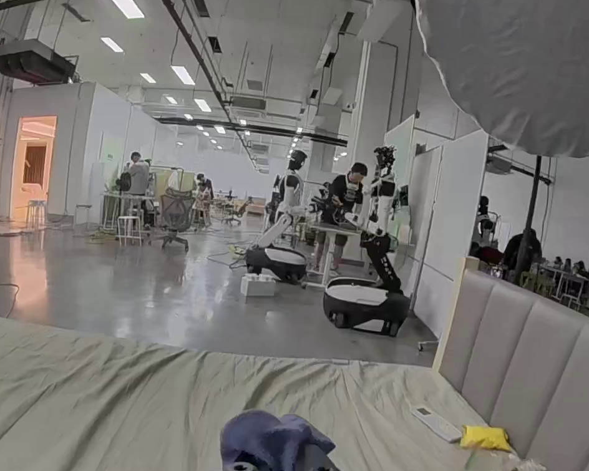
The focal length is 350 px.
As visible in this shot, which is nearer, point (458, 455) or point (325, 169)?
point (458, 455)

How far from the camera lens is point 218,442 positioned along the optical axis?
1.878 feet

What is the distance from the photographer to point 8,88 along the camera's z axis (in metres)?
5.67

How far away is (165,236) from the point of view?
17.773 ft

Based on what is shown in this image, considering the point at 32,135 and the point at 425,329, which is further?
the point at 32,135

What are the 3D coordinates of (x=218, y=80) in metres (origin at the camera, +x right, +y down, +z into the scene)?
(-1.695, -3.638, 7.678)

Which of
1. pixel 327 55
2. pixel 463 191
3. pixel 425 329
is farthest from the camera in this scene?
pixel 327 55

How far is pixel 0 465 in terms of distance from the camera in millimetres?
356

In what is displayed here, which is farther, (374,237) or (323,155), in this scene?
(323,155)

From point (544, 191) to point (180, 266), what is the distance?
8.63 meters

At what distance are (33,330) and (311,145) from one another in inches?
271.81

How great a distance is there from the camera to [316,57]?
23.820 ft

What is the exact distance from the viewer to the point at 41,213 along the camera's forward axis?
572.7 centimetres

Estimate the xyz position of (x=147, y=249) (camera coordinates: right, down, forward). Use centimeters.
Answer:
(-224.5, 15.8, 513.9)

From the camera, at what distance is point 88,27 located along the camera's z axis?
5.92 metres

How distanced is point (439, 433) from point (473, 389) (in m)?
0.22

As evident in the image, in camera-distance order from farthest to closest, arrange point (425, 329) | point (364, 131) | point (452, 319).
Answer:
point (364, 131), point (425, 329), point (452, 319)

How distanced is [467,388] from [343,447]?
46.2 cm

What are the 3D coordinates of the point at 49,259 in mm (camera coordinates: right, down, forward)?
(-3084, 181, 3787)

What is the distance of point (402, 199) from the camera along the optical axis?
9.091ft

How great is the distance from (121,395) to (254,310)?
2357 millimetres

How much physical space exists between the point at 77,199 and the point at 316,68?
564.5 centimetres

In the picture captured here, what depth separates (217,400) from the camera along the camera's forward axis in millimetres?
721
